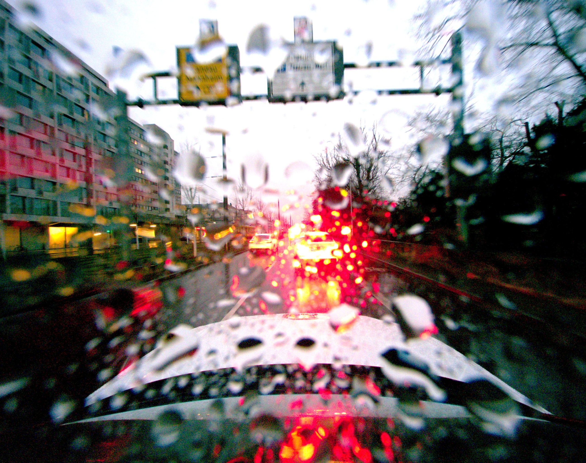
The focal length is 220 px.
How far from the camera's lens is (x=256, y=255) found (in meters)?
14.8

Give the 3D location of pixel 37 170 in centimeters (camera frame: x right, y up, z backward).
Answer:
(-3755, 847, -3167)

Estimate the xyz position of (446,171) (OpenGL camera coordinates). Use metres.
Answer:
(4.63, 1.79, -6.78)

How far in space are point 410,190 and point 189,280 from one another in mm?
13163

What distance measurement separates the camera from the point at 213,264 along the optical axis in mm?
10327

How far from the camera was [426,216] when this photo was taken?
1446 cm

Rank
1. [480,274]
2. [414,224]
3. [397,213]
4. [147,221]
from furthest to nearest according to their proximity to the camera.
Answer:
1. [147,221]
2. [397,213]
3. [414,224]
4. [480,274]

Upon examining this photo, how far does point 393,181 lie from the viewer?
14.1 meters

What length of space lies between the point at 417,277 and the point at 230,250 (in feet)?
42.5

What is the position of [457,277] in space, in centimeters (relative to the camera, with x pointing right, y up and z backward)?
(465, -136, -636)

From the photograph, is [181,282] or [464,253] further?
[181,282]

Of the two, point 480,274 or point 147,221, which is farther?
point 147,221

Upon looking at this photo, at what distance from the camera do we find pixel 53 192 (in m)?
33.6

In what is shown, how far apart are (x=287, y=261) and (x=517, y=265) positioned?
20.2 feet

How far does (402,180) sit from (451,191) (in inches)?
339

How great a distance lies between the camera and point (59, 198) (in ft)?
112

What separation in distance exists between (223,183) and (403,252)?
1348cm

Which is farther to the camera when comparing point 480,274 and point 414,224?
point 414,224

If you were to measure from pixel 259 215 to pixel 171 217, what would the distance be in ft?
186

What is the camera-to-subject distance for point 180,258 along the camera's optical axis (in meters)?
12.7

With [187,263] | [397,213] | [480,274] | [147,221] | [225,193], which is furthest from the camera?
[147,221]

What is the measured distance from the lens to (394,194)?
16844 millimetres

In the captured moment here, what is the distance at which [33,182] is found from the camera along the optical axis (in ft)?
102
